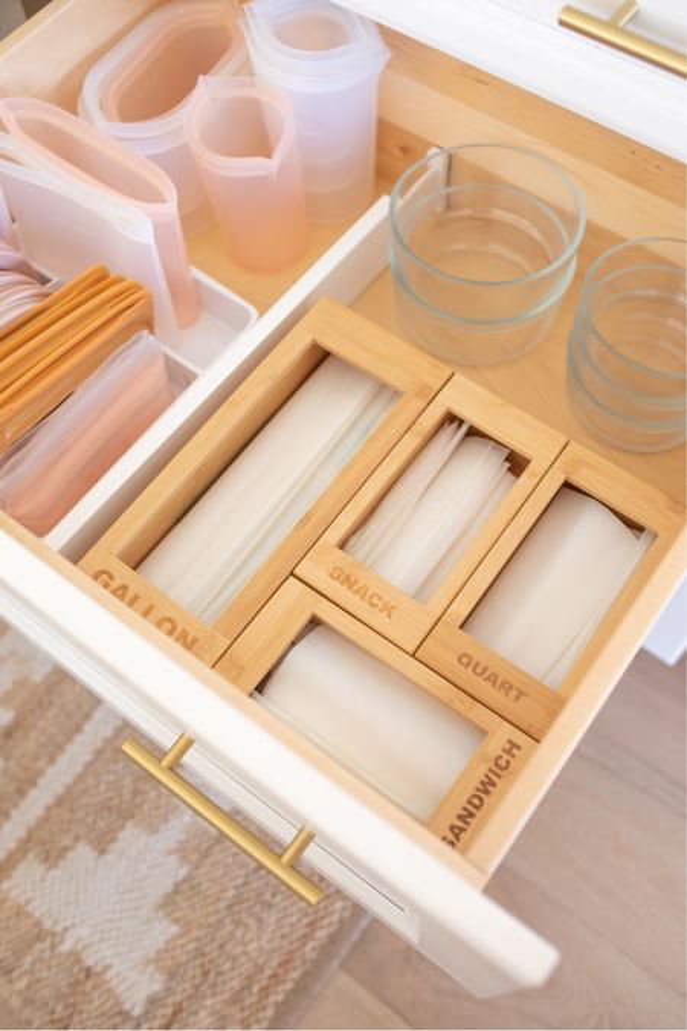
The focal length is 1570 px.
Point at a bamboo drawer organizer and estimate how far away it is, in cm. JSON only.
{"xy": [232, 440], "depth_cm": 121.2}
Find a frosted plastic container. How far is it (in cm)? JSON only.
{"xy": [249, 170], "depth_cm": 125.3}
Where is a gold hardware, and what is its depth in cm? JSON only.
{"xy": [225, 819], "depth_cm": 107.8}
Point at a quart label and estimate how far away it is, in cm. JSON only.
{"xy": [489, 677], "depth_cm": 109.8}
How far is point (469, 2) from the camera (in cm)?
108.9
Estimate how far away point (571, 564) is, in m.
1.153
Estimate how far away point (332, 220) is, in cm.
139.8
